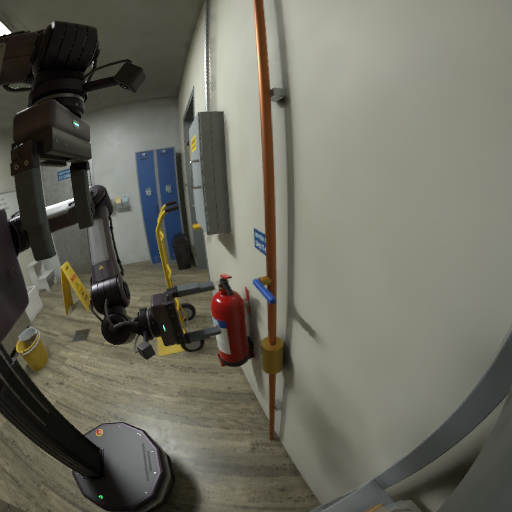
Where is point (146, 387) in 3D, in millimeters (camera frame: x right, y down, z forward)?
(-791, 950, 1295)

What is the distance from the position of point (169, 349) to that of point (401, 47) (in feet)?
6.776

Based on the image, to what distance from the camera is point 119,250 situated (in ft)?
11.097

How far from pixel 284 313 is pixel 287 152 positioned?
44.0cm

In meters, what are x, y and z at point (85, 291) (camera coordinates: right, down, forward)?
(-2.149, 0.447, 2.237)

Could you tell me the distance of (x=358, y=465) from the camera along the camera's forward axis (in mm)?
350

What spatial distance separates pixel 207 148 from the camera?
86.9 centimetres

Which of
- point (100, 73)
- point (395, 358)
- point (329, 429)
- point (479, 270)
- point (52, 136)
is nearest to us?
point (52, 136)

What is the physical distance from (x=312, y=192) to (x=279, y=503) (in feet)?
4.332

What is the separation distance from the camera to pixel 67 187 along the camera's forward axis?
2647 millimetres

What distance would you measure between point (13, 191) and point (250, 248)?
4.118 metres

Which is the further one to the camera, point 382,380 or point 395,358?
point 382,380

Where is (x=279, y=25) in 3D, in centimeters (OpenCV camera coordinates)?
(5.7, -55.4, 33.3)

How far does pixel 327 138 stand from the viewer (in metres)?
0.337

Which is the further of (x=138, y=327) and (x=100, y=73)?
(x=100, y=73)

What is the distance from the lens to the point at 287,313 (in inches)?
24.56

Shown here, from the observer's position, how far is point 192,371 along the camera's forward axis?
147.8 centimetres

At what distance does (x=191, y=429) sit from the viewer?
102.4 cm

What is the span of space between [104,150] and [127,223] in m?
1.307

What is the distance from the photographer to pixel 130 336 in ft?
1.251

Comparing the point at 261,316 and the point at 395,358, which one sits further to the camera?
the point at 261,316

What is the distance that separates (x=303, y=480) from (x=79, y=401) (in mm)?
1582

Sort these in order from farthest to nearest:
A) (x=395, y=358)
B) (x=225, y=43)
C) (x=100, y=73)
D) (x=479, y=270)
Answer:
(x=100, y=73), (x=225, y=43), (x=395, y=358), (x=479, y=270)
